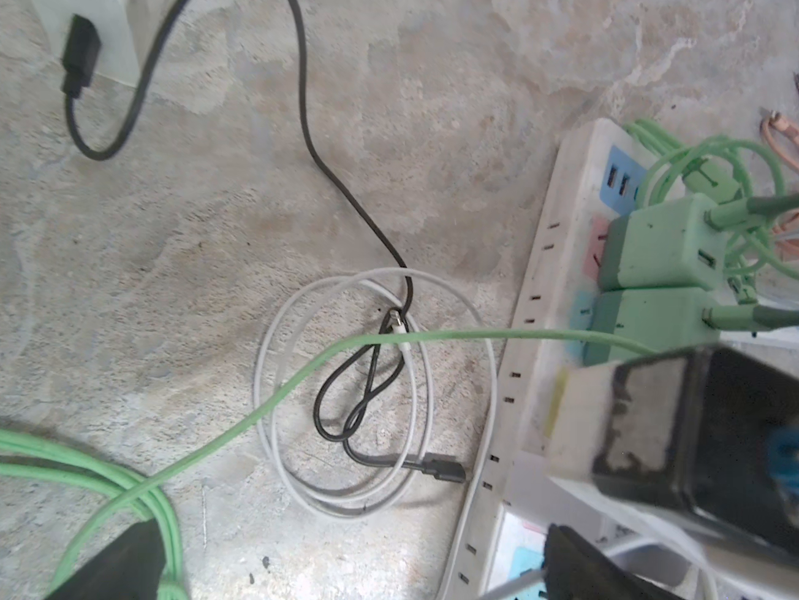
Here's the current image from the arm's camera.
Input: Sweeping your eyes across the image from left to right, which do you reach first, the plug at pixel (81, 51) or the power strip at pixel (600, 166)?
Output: the plug
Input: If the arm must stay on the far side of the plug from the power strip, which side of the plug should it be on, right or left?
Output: left
